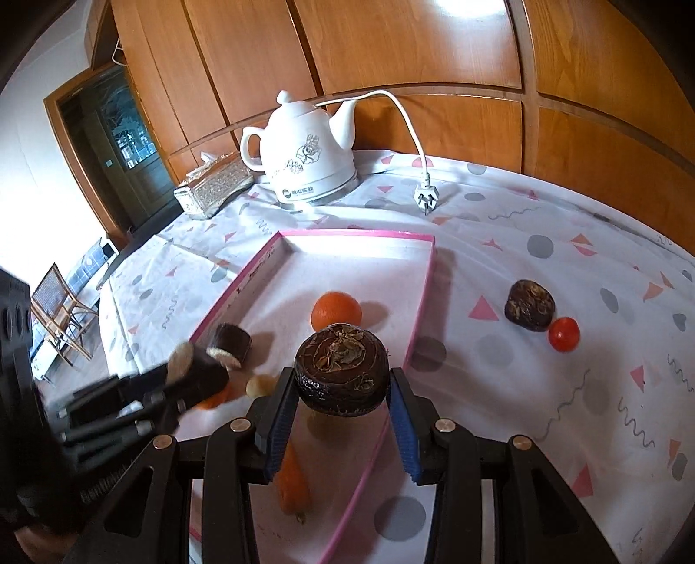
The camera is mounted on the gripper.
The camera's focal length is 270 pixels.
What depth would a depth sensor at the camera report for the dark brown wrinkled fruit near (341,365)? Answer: 10.3 cm
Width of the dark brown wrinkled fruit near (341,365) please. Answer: 3.8 cm
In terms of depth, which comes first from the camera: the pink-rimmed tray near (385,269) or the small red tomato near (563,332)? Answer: the small red tomato
